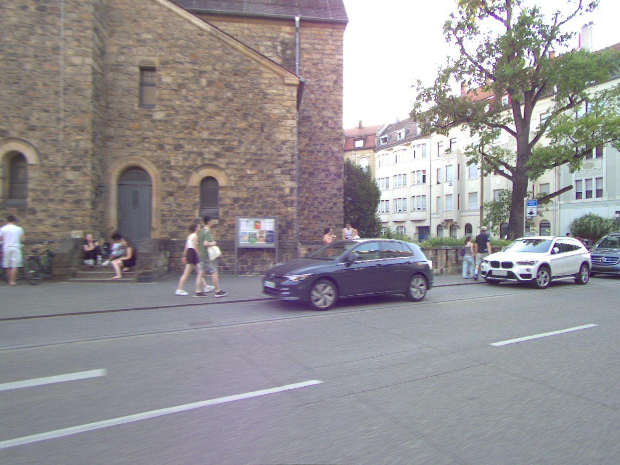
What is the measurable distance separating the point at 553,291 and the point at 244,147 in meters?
10.5

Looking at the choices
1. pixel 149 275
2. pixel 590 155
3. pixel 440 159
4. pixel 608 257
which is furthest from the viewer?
pixel 440 159

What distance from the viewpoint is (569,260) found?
1280cm

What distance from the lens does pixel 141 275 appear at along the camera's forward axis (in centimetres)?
1096

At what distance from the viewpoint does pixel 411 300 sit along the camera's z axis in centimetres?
880

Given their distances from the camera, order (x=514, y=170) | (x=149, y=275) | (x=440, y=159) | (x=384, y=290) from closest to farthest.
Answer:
(x=384, y=290)
(x=149, y=275)
(x=514, y=170)
(x=440, y=159)

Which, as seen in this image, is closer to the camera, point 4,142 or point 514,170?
point 4,142

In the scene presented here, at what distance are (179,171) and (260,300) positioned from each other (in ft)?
22.5

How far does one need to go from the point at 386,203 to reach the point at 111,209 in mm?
51008

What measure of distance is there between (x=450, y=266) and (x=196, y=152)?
35.1 ft

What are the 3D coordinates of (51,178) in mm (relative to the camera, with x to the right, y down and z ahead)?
(-8077, -1627, 11840)

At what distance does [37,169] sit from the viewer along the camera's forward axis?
11810 millimetres

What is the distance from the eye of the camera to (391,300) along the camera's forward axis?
345 inches

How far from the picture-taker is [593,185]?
36215 millimetres

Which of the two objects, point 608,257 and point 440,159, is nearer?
point 608,257

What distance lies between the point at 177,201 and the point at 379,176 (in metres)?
51.0

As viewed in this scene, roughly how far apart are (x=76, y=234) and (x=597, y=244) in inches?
774

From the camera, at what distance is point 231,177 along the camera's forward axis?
13475 mm

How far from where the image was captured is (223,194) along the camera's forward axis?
13435mm

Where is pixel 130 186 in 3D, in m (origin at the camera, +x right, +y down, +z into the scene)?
(-6.33, -1.55, 13.38)

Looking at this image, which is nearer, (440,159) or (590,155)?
(590,155)

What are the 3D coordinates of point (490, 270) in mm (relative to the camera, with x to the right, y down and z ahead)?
(5844, 1184, 12390)

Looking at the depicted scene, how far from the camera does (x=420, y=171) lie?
54.2 m
